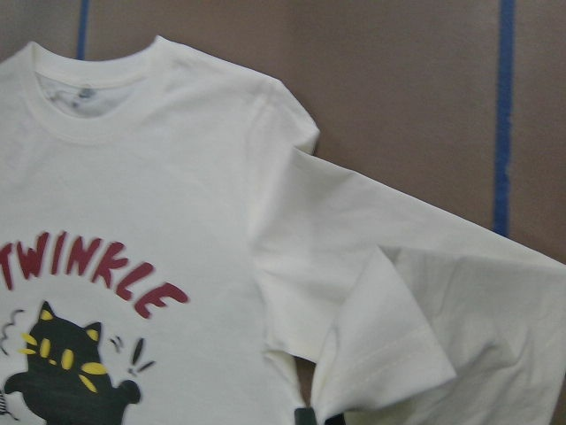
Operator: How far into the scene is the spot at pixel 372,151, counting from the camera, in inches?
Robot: 12.9 inches
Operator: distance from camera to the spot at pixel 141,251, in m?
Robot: 0.385 metres
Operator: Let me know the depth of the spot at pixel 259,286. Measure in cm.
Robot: 34.9 centimetres
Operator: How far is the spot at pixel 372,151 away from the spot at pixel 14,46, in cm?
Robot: 42.1 centimetres
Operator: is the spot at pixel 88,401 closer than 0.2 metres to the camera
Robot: no
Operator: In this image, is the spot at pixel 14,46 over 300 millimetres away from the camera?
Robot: yes
